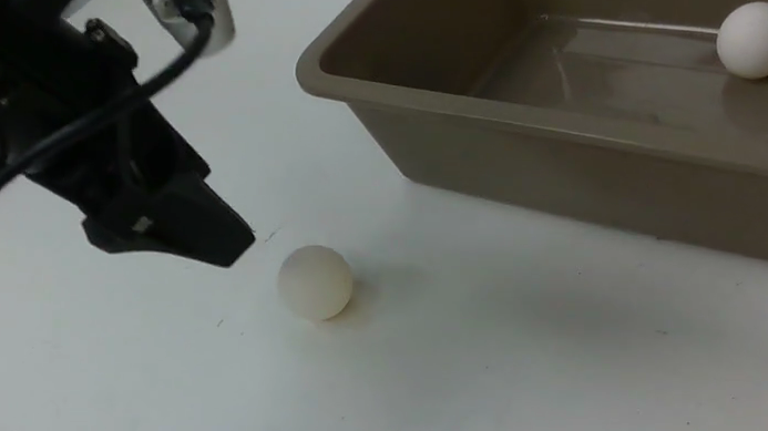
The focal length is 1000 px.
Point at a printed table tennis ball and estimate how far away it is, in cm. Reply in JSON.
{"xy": [757, 37], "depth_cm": 53.0}
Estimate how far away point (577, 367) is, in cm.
46.4
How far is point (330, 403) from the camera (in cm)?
49.8
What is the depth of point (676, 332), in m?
0.460
